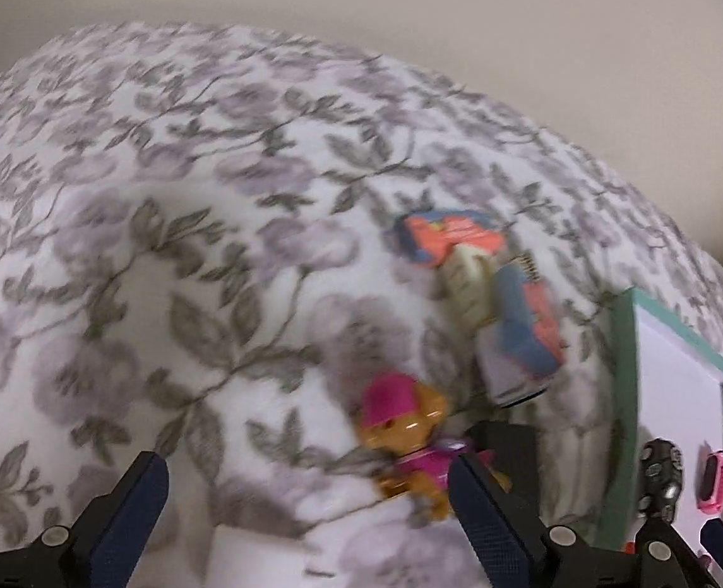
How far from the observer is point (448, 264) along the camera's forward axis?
0.809 feet

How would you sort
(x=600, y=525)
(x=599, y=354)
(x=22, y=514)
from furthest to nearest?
1. (x=599, y=354)
2. (x=600, y=525)
3. (x=22, y=514)

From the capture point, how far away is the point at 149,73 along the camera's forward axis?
34.6 cm

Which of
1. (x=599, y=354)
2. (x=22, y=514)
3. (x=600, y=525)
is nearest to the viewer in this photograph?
(x=22, y=514)

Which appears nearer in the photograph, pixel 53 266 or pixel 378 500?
pixel 378 500

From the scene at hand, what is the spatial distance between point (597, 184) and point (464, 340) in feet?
1.029

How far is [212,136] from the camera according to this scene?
11.56 inches

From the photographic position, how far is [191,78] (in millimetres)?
345

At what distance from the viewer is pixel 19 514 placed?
0.122m

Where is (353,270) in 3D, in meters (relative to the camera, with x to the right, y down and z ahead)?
(-0.005, -0.015, 0.247)

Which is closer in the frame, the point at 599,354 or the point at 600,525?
the point at 600,525

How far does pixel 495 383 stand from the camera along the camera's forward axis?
0.634 ft

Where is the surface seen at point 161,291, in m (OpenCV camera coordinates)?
(-0.119, -0.004, 0.211)

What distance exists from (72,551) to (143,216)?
0.776 ft

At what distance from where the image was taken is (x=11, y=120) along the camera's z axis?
0.933 ft

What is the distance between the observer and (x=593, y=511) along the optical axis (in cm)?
19.6

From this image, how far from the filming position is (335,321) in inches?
8.85

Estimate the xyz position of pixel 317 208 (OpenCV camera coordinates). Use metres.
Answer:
(-0.029, -0.061, 0.268)

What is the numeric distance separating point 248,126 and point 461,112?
22.9 cm

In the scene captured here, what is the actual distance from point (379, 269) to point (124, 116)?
11.30 inches

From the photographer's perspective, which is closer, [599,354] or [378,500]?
[378,500]

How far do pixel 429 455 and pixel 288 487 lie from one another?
71mm

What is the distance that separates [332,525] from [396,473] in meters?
0.042
